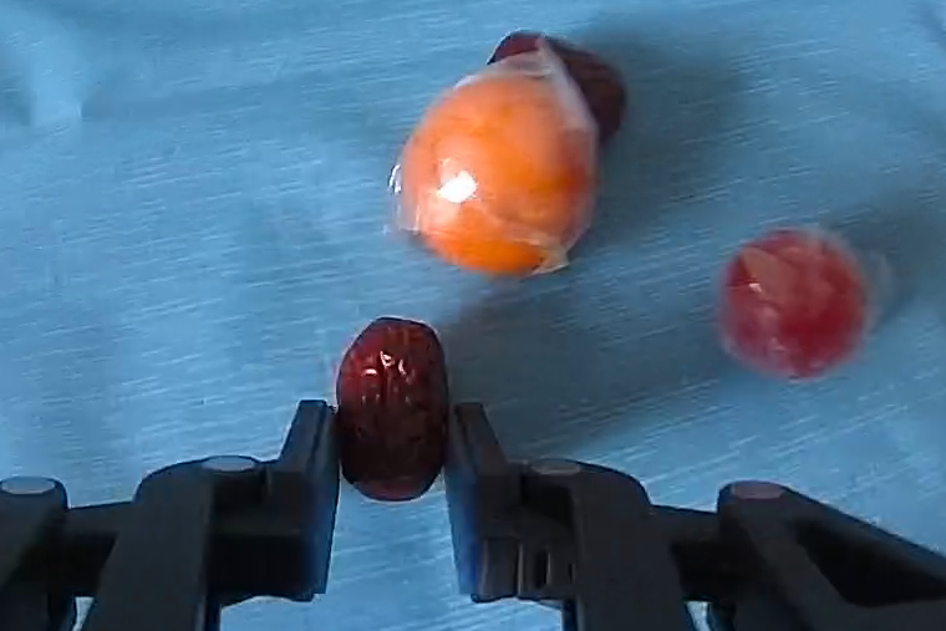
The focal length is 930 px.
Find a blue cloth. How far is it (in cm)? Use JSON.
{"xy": [49, 142], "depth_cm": 20.6}
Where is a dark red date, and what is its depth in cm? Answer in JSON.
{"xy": [393, 422], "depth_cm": 14.2}
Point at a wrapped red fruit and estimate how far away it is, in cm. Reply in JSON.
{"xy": [792, 304], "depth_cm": 16.4}
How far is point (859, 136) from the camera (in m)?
0.21
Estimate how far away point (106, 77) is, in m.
0.22
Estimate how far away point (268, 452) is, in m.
0.17
